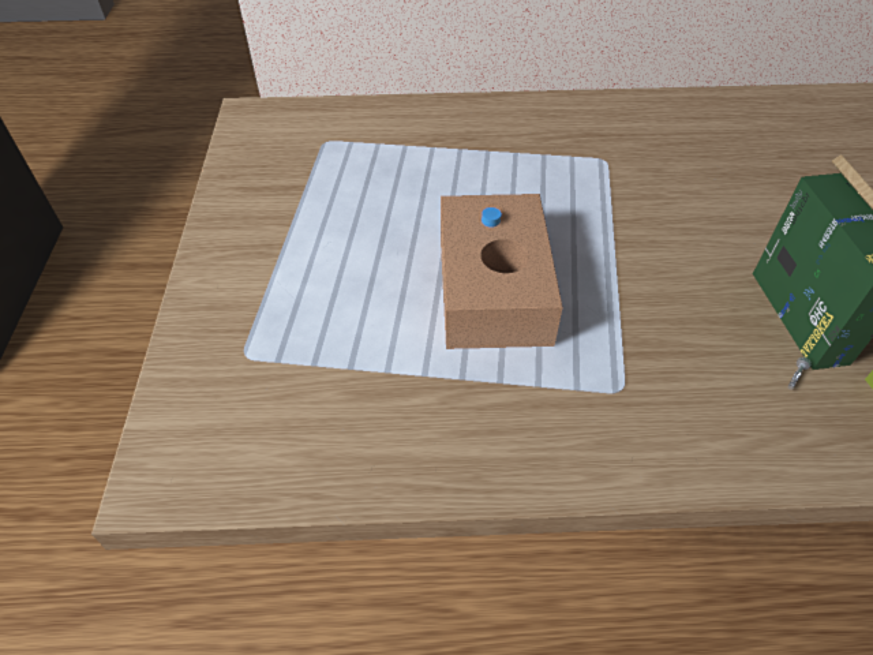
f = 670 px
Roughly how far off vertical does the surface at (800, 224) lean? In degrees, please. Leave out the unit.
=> 0
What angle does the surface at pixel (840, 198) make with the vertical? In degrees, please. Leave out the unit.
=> 90
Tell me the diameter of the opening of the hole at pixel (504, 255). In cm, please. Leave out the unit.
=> 3.8
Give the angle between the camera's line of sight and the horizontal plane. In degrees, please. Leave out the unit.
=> 50
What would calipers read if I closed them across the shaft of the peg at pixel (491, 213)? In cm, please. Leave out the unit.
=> 1.5
